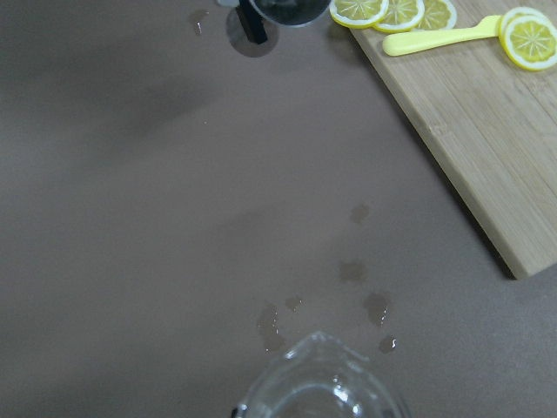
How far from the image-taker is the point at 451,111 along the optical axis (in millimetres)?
368

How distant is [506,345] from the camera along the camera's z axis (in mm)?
316

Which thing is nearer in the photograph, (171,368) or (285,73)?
(171,368)

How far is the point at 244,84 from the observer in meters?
0.399

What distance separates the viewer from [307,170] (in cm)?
36.7

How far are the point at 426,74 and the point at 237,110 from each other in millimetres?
184

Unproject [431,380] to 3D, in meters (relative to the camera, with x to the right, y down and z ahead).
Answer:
(0.116, 0.132, 0.307)

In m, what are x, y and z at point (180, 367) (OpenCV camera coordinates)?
(-0.076, 0.124, 0.311)

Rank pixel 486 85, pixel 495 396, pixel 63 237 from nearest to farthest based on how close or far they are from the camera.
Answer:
pixel 495 396
pixel 63 237
pixel 486 85

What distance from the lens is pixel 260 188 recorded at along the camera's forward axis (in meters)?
0.362

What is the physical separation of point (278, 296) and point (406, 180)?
0.506ft

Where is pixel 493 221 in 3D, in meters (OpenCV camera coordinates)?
(0.177, 0.011, 0.333)

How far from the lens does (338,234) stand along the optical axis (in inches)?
13.65

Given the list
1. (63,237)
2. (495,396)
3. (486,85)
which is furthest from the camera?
(486,85)

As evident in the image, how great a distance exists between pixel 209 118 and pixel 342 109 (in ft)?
0.422

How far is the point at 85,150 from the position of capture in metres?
0.375

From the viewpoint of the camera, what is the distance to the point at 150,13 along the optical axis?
1.416ft

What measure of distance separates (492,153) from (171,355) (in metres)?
0.318

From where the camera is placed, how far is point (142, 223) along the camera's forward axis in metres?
0.351

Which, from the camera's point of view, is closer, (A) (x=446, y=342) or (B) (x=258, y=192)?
(A) (x=446, y=342)

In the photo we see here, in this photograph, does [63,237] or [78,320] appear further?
[63,237]

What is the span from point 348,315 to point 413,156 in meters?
0.158

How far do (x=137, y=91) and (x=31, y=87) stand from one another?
10.6 centimetres
